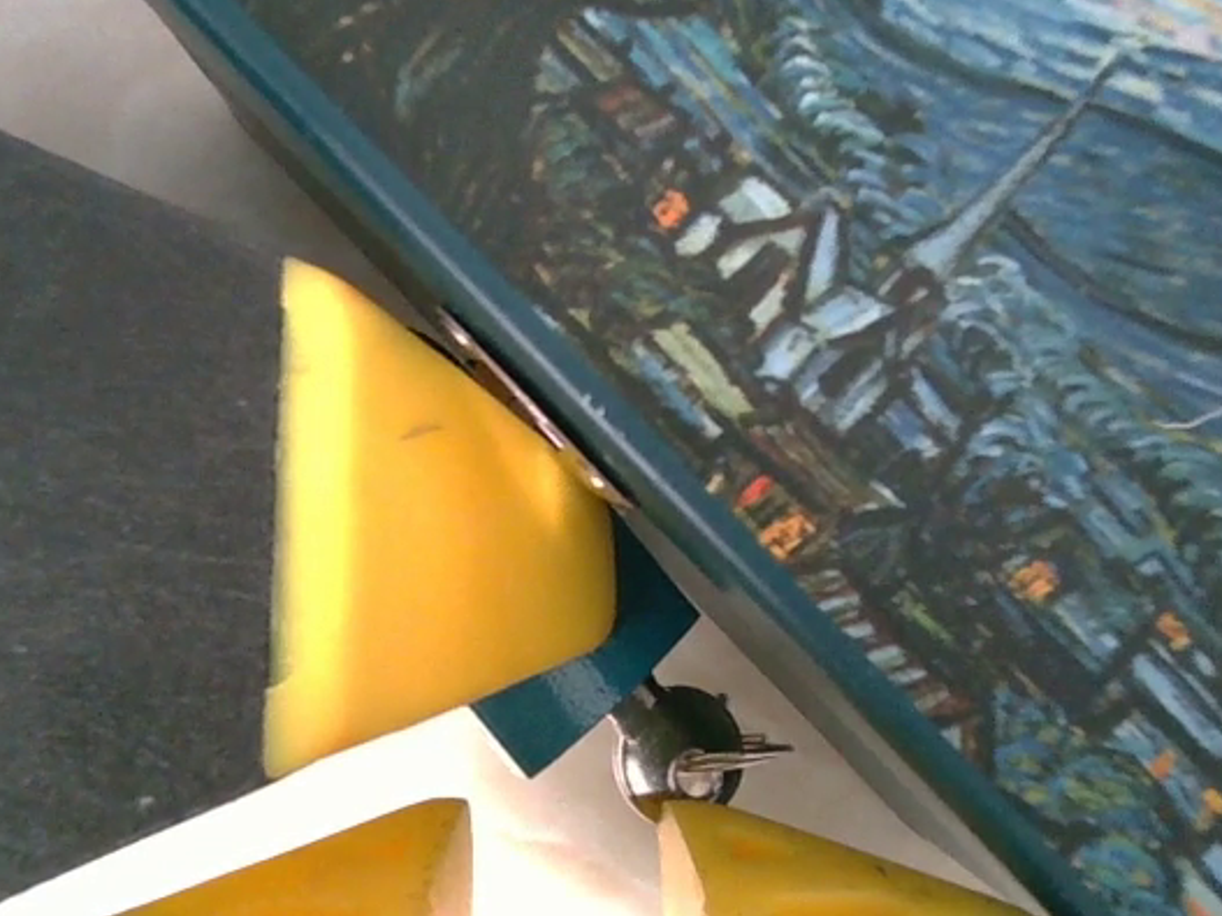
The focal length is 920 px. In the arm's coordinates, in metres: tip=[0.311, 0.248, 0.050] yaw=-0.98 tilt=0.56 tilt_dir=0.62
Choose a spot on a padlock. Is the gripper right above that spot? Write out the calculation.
Padlock: at (673, 750)
Going straight down, the gripper lands at: (575, 768)
Gap right in the picture: about 0.013 m
Gap up in the picture: about 0.005 m
Picture right, in the arm's axes = (cos(yaw), sin(yaw)) = (cos(-0.98), sin(-0.98)) = (0.557, -0.830)
Picture up, in the arm's axes = (-sin(yaw), cos(yaw)) = (0.830, 0.557)
Move = gap right * picture right + gap up * picture up = 0.013 * (0.557, -0.830) + 0.005 * (0.830, 0.557) = (0.011, -0.008) m
Target = tip + move = (0.311, 0.248) + (0.011, -0.008) = (0.322, 0.240) m
Length of the move = sqrt(0.011^2 + (-0.008)^2) = 0.014 m
Lined up (within 0.02 m)? 0.014 < 0.02, so yes
